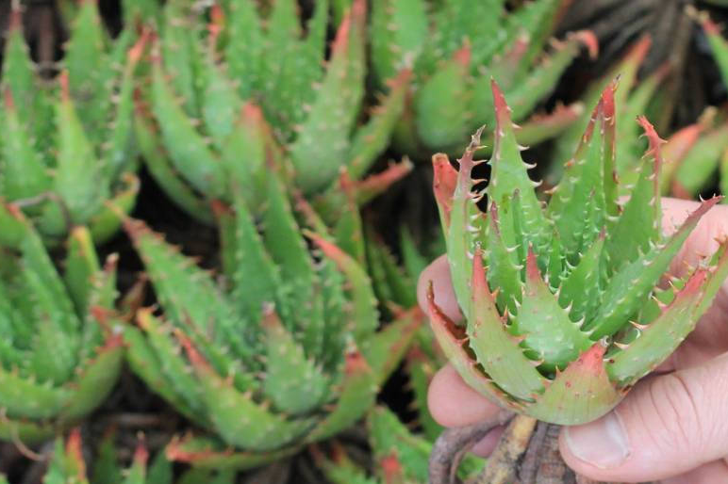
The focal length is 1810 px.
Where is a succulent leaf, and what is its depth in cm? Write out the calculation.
Location: (545, 261)
Edges: (554, 420), (605, 88)
Size in pixels = √((605 - 554)² + (420 - 88)²) = 336 px
Real size ≈ 9.0 cm
Distance = focal length · real size / size in pixels = 1810 · 9.0 / 336 = 48.5 cm
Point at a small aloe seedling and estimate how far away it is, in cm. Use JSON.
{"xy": [564, 371], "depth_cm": 46.6}
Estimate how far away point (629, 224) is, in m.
0.49
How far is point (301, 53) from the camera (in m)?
0.71
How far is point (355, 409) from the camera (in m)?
0.67
